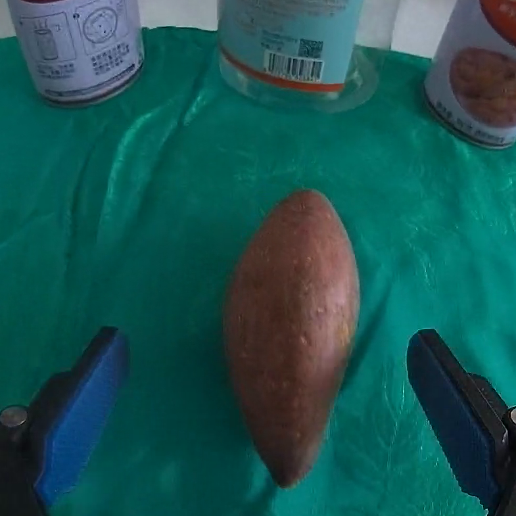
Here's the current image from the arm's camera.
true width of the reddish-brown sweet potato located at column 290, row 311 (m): 0.035
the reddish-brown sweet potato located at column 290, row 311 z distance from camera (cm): 10.0
